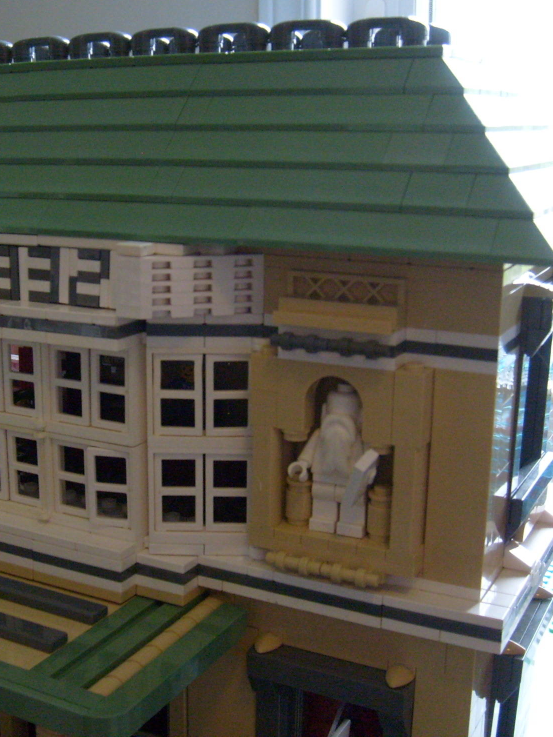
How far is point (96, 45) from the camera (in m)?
0.33
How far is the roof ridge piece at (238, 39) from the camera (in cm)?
31.3
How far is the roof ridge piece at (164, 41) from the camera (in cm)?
32.5
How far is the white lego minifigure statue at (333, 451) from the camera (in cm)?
28.8
